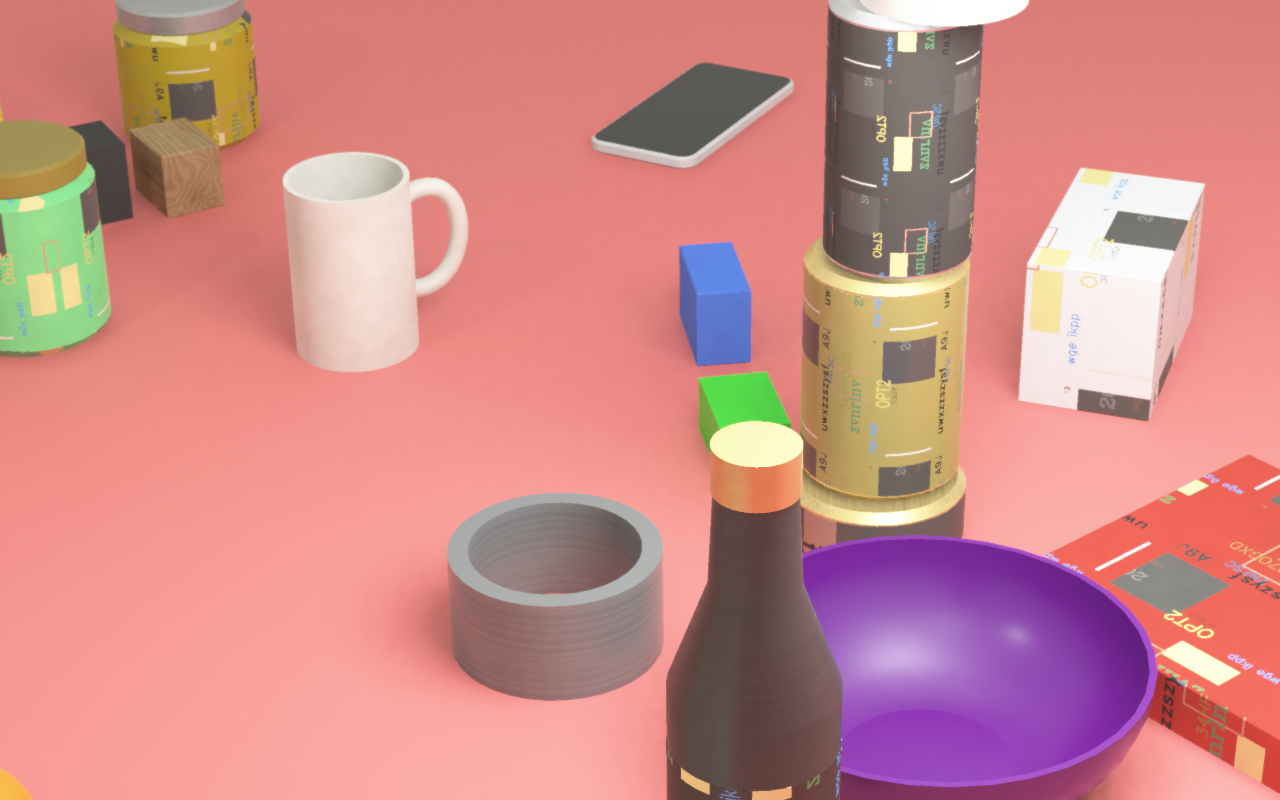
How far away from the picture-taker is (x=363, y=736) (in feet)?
3.600

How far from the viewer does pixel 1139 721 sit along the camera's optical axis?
1005 mm

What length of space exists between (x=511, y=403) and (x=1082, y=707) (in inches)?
15.42

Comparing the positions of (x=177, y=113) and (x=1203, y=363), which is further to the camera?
(x=177, y=113)

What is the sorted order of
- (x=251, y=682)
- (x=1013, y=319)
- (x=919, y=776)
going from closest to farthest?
(x=919, y=776)
(x=251, y=682)
(x=1013, y=319)

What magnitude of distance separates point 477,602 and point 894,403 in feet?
0.682

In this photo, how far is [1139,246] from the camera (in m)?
1.323

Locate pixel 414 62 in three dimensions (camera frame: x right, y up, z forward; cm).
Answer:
(-15.4, 23.0, 178.1)

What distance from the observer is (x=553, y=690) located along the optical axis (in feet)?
3.661

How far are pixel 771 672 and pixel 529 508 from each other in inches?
12.86

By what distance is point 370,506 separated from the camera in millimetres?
1263

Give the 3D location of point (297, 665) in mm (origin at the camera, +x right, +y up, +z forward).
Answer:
(-150, -116, 1144)

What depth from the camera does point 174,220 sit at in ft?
5.113

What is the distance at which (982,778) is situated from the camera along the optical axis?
1060 mm

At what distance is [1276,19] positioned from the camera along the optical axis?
183.3cm

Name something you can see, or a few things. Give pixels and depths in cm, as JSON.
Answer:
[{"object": "box", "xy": [1110, 293], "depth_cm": 130.1}]

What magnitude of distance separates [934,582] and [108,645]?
0.365 meters

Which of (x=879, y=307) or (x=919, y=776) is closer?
(x=919, y=776)
